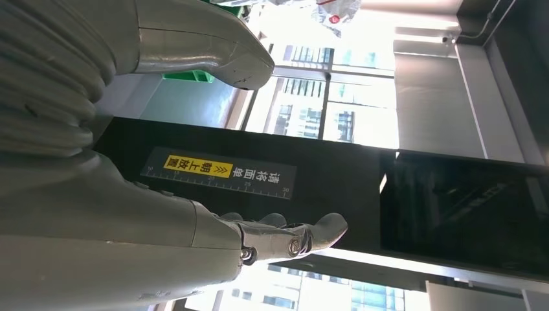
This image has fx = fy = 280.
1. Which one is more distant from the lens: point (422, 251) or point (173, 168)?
point (173, 168)
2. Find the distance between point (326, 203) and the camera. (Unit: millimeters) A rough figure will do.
297
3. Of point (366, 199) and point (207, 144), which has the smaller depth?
point (366, 199)
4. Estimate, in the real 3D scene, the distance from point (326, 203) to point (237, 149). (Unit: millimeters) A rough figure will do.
123
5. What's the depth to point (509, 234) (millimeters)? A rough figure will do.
272
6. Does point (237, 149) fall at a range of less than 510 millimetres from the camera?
Yes
